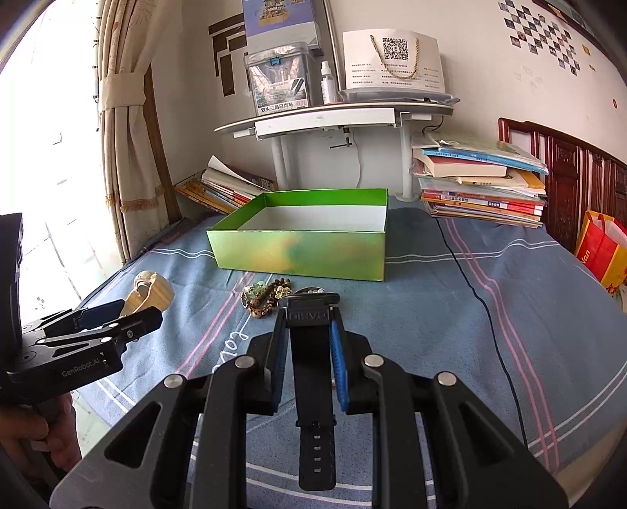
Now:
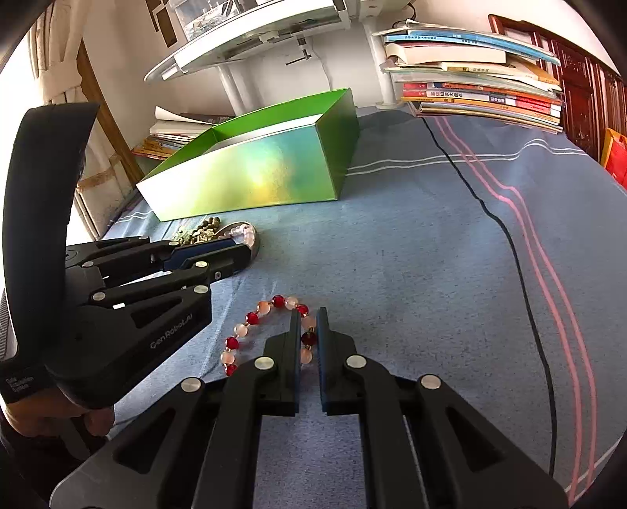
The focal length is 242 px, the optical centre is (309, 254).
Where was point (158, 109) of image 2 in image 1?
[213, 158]
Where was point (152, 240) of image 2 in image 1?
[216, 285]
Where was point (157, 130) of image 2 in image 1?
[208, 178]
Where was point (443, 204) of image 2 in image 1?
[450, 291]
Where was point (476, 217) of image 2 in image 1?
[470, 299]
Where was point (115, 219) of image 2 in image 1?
[149, 247]
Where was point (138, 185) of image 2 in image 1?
[209, 232]
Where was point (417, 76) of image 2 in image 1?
[438, 185]
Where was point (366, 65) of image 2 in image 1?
[393, 160]
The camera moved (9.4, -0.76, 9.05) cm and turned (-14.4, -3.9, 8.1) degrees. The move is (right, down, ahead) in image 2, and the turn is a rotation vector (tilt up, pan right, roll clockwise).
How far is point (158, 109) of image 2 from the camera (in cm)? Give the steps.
In image 1: (213, 158)
Lens distortion: too large to triangulate
Estimated depth ≈ 38.4 cm
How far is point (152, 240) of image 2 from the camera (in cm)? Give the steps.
In image 1: (216, 285)
Lens distortion: too large to triangulate
Estimated depth ≈ 28.6 cm
